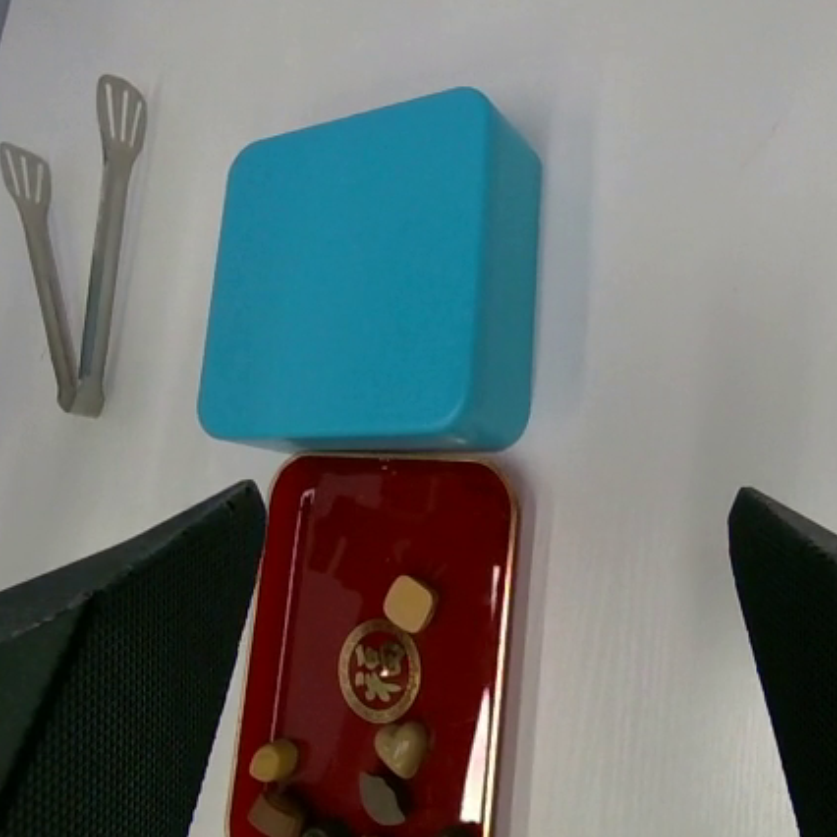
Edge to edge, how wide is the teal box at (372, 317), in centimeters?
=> 18.9 centimeters
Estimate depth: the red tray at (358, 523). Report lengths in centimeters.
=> 44.8 centimeters
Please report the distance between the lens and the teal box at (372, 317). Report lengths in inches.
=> 15.4 inches
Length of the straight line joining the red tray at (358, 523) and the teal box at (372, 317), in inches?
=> 5.0 inches
